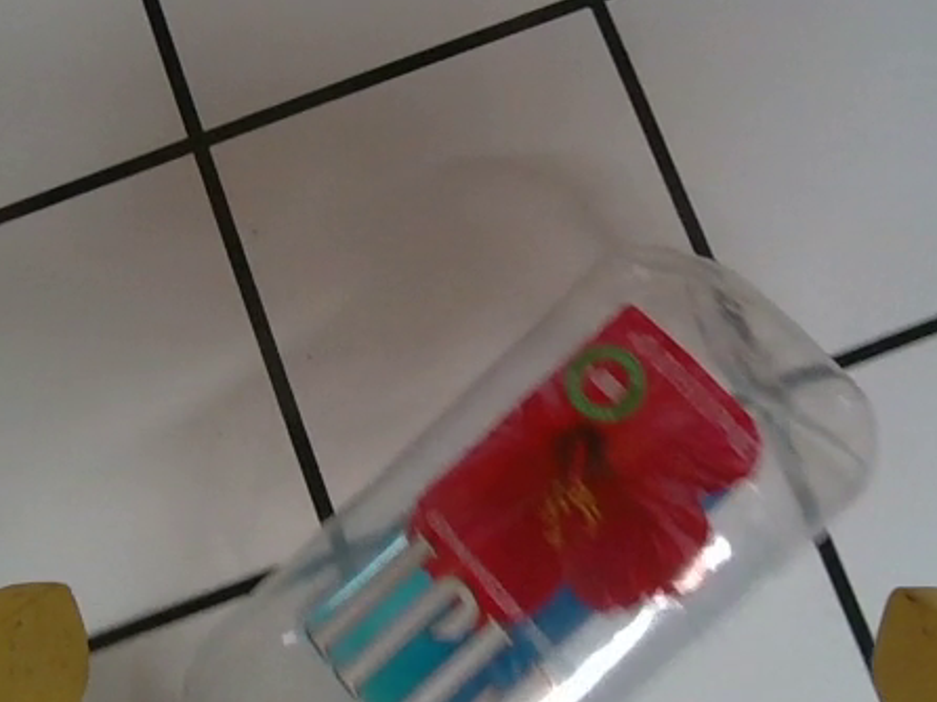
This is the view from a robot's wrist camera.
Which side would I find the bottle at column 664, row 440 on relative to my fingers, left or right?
Right.

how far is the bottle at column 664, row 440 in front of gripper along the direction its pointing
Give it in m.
0.040 m.

